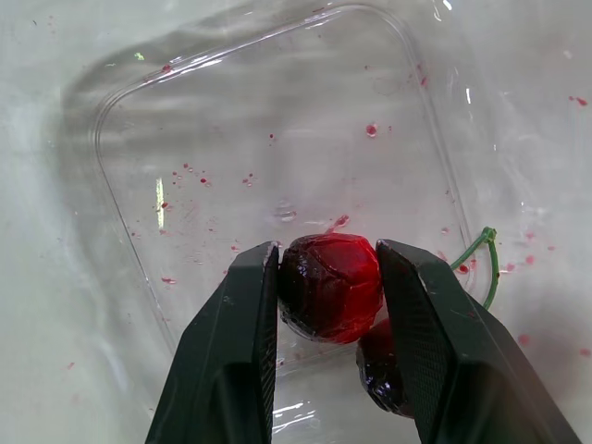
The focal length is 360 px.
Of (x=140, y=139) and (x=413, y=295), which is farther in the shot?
(x=140, y=139)

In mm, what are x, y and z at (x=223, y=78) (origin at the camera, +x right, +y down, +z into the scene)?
(-22, -43, 109)

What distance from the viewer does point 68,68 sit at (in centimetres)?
11.2

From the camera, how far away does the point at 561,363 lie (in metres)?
0.113

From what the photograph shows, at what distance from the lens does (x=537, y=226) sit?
109 millimetres

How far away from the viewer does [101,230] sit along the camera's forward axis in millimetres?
119

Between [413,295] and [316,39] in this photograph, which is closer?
[413,295]

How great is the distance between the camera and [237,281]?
75 mm

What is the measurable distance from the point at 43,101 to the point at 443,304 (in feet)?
0.425

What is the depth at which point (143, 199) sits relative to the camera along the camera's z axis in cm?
11.7

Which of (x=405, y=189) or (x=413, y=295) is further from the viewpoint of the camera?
(x=405, y=189)

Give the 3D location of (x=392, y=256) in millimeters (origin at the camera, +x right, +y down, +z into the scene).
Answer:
(23, 9, 88)

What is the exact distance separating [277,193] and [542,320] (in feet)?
0.304

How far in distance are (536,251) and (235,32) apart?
0.371 feet

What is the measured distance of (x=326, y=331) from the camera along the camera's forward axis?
9.0 centimetres

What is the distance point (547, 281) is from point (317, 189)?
7.7 cm

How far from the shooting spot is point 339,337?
0.301ft

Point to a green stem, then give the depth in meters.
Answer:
(493, 267), 0.113 meters
